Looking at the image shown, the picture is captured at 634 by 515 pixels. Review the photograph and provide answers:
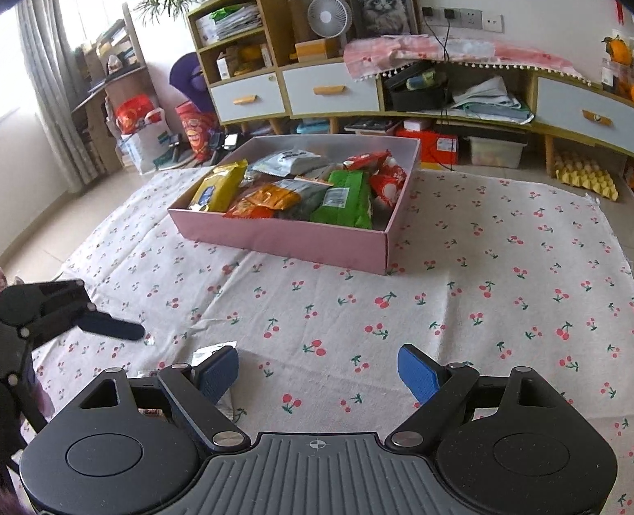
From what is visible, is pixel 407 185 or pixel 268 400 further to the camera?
pixel 407 185

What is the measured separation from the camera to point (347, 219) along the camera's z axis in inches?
10.02

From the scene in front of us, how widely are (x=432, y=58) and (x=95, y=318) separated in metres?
1.062

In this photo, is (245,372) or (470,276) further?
(470,276)

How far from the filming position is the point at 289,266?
28.4cm

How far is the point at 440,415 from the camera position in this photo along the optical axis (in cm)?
6.1

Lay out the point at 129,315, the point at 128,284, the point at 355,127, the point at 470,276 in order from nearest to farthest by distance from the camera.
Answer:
the point at 470,276 → the point at 129,315 → the point at 128,284 → the point at 355,127

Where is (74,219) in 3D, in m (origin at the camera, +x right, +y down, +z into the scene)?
(-1.667, -0.290, 1.608)

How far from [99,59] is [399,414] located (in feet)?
9.878

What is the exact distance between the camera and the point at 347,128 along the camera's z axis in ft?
3.593

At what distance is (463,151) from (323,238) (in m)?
1.009

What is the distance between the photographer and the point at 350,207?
25.7 centimetres

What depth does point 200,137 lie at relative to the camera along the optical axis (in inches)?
57.38

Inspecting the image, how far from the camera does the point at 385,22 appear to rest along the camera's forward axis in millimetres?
938

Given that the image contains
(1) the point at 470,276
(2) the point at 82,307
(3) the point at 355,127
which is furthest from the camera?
(3) the point at 355,127

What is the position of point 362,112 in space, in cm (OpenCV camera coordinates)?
(16.7, -53.9, 102.9)

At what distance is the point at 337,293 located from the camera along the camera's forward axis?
0.249 meters

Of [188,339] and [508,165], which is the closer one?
[188,339]

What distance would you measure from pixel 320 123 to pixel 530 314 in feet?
3.824

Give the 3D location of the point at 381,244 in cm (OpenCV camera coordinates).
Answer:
(5.0, -1.0, 23.3)

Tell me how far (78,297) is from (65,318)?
2.8cm

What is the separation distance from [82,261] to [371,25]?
4.155ft

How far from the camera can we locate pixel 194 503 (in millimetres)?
34
